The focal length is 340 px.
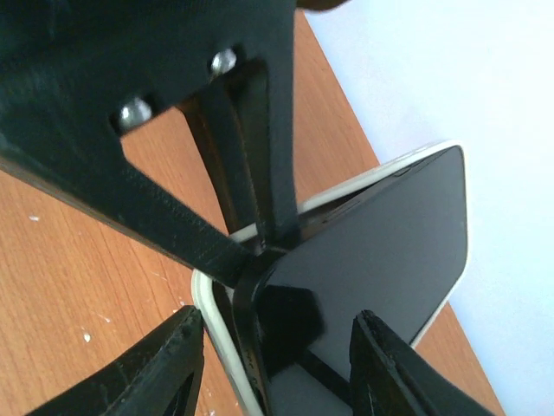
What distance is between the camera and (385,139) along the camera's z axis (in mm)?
520

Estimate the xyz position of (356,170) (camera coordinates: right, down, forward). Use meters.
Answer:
(0.117, -0.053, 0.498)

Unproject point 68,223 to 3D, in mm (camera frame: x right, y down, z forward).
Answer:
(-174, 14, 282)

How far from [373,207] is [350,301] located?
3.1 cm

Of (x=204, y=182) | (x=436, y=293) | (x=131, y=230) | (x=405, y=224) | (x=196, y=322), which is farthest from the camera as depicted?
(x=204, y=182)

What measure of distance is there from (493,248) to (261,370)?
0.47 meters

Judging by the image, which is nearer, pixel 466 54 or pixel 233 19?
pixel 233 19

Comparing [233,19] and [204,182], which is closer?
[233,19]

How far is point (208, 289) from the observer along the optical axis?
87mm

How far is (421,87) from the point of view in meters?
0.46

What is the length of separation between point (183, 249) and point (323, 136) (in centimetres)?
43.5

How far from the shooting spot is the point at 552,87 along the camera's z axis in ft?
1.16

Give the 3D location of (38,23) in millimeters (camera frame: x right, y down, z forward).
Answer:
(-33, -25, 46)

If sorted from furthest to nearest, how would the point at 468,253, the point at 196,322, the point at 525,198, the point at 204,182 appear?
1. the point at 525,198
2. the point at 204,182
3. the point at 468,253
4. the point at 196,322

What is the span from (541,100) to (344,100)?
0.26 metres

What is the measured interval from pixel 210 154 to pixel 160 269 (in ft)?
0.76

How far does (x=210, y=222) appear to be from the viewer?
1.147ft

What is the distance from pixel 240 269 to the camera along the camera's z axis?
0.09m

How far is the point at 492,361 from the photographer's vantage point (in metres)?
0.50

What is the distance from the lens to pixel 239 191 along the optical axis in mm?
106

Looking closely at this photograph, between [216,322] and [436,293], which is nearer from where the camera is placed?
[216,322]

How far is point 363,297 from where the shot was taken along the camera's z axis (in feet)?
0.37

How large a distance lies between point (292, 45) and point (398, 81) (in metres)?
0.46
